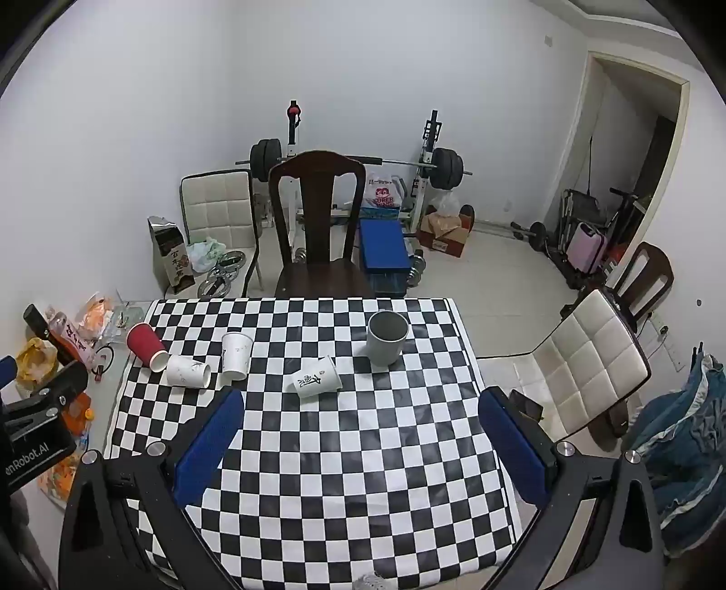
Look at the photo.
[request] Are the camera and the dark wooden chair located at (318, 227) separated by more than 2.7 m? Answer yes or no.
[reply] no
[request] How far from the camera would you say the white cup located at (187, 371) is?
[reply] The depth is 50.8 cm.
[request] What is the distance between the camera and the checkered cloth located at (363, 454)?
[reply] The depth is 49.4 cm.
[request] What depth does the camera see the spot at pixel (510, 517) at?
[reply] Close to 39.5 cm.
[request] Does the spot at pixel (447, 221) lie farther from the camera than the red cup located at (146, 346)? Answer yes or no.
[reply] yes
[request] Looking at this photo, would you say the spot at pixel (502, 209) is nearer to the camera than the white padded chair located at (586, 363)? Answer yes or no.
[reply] no
